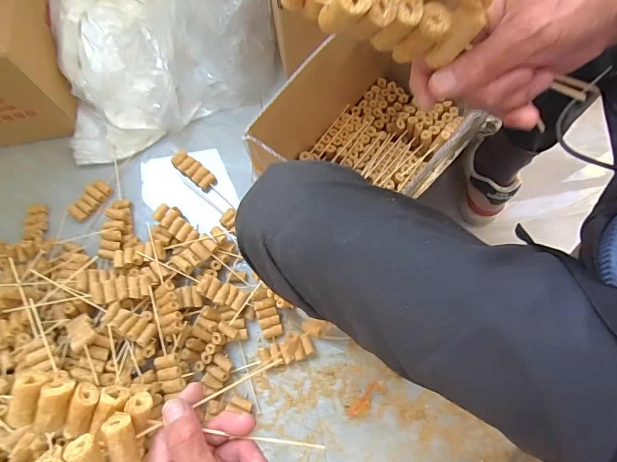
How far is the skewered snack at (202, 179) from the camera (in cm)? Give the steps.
Edge pixels: (173, 154), (233, 205)
Actual size ≈ 16.2 cm
Size in the image = √((233 − 173)² + (205 − 154)²) = 79 px
Focal length ≈ 390 px
Distance from the camera = focal length × actual size / size in the image = 390 × 16.2 / 79 = 80.0 cm
